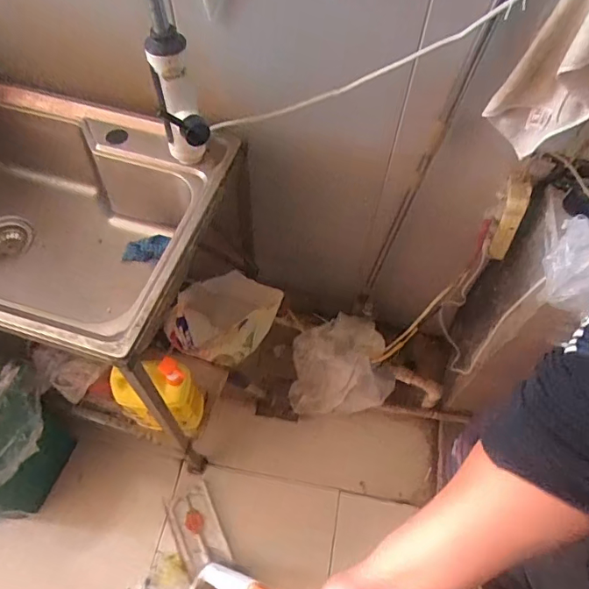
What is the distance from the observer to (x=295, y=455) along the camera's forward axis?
1.322 meters

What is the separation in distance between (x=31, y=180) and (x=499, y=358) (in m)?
1.068

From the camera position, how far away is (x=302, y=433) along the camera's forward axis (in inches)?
53.60

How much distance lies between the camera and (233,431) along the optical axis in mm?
1351

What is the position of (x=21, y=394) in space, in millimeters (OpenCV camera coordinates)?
(-537, 197, 956)

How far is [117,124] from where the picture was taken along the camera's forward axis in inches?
36.18

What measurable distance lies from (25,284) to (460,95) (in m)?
0.891

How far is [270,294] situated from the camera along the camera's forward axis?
107.9cm

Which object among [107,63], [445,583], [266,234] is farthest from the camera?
[266,234]

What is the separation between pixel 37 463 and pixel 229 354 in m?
0.490

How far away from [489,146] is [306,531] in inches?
38.43

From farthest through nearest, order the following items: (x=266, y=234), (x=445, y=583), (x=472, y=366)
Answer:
(x=266, y=234) > (x=472, y=366) > (x=445, y=583)

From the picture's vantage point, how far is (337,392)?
129.6cm

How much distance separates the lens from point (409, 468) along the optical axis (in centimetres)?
131.3

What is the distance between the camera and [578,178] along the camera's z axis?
89.2 cm

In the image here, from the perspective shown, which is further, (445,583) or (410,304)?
(410,304)

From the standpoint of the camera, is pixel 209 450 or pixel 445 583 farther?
pixel 209 450

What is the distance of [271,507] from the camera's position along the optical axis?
4.109 feet

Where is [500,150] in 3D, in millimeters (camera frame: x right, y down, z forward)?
(371, -259, 874)

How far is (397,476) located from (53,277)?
98.0 cm

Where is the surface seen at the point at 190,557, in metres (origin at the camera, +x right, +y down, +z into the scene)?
(-0.251, 0.634, 1.175)

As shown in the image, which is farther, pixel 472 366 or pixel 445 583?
pixel 472 366

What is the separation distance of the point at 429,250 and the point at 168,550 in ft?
3.174
